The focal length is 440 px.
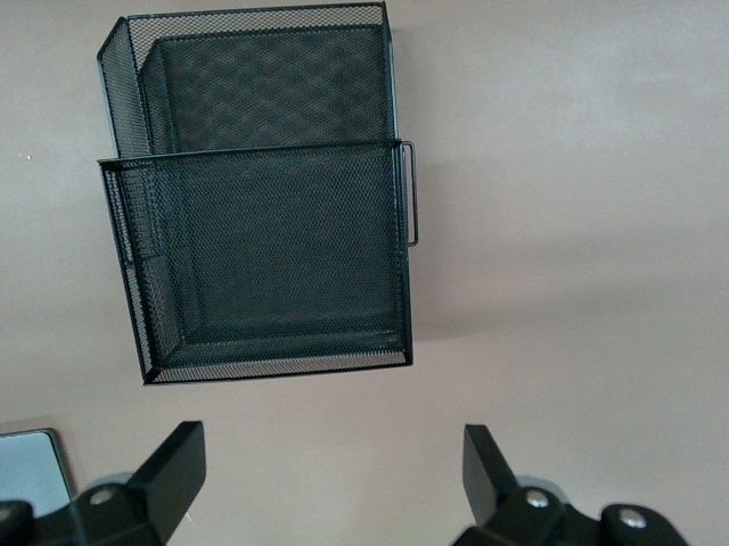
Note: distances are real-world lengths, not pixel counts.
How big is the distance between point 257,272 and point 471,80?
329 mm

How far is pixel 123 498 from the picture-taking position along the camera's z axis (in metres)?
0.106

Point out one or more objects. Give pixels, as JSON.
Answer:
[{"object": "black wire-mesh two-tier basket", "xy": [269, 193]}]

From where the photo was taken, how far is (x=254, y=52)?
47.5 centimetres

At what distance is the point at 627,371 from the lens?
57.6 cm

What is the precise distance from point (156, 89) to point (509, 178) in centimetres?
40.5

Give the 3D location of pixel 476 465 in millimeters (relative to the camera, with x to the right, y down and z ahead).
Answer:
(32, 56, 129)

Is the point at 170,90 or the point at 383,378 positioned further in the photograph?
the point at 383,378

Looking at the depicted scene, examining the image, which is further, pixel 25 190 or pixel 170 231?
pixel 25 190

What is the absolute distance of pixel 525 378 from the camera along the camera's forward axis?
574 mm

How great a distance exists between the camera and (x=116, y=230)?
0.379m

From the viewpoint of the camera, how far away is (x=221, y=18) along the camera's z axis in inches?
17.94

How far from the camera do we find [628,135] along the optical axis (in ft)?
1.676

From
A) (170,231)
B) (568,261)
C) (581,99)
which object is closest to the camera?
(170,231)

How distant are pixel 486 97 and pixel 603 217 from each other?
20.3 centimetres

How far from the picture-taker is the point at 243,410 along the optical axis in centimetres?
57.1

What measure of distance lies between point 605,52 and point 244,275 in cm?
48.5

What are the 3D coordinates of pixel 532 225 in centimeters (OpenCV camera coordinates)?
(19.9, -5.9, 53.0)
